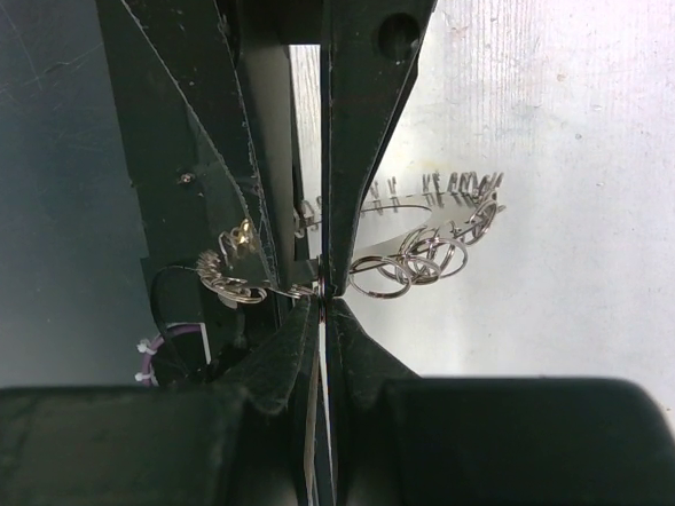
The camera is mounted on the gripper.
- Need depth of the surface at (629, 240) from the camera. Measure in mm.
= 333
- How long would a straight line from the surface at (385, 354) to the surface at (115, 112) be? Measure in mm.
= 378
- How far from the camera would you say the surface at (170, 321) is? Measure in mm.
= 423
